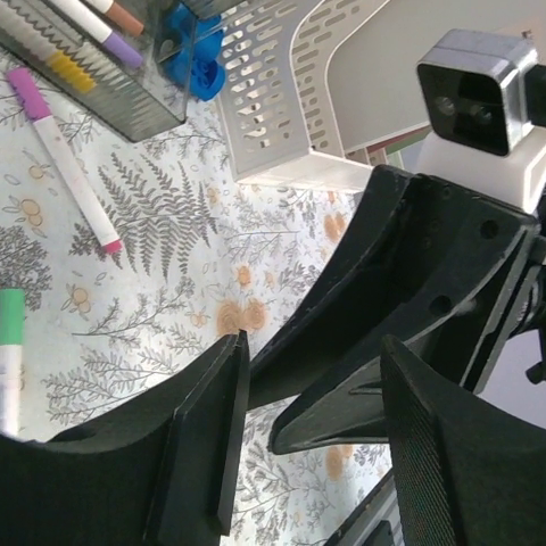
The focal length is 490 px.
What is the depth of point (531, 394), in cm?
74.9
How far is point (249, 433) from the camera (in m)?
0.43
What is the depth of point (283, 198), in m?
0.58
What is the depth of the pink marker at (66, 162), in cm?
29.2
